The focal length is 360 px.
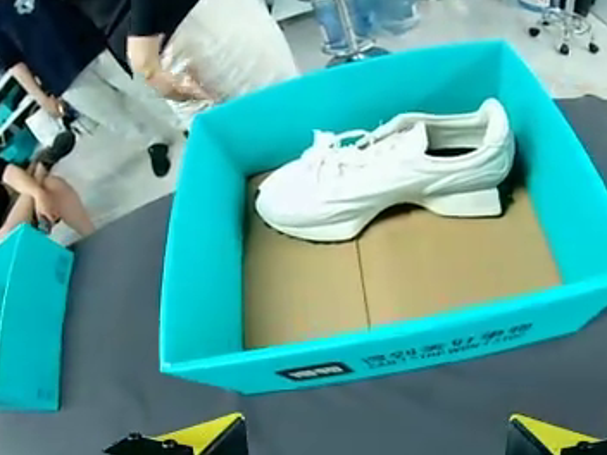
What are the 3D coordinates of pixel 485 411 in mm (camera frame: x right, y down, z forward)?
(165, 169, 273)

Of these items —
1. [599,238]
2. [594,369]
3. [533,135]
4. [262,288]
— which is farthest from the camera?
[262,288]

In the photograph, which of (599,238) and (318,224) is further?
(318,224)

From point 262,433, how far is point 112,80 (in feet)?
5.751

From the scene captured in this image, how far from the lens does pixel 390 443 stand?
290 mm

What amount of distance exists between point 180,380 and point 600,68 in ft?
7.575

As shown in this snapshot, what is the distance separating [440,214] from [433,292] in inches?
3.57

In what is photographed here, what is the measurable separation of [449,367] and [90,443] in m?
0.520

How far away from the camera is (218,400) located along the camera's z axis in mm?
373

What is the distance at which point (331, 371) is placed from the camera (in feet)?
0.930

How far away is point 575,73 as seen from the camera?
1411 mm

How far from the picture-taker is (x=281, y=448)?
32.2cm

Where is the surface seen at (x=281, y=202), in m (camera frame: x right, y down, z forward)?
(-0.024, -0.027, 0.394)

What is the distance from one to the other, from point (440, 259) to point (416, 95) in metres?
0.200

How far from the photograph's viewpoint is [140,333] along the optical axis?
0.462 m

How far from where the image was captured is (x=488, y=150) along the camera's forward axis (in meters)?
0.303

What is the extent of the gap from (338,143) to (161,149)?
186.7 cm

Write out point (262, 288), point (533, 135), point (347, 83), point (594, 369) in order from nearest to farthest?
1. point (594, 369)
2. point (533, 135)
3. point (347, 83)
4. point (262, 288)

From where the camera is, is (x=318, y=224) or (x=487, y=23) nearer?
(x=318, y=224)

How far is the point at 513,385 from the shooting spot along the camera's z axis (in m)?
0.275

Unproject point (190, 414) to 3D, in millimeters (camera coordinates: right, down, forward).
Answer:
(-145, 212, 377)

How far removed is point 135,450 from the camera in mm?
70

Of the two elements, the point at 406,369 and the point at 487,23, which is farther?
the point at 487,23
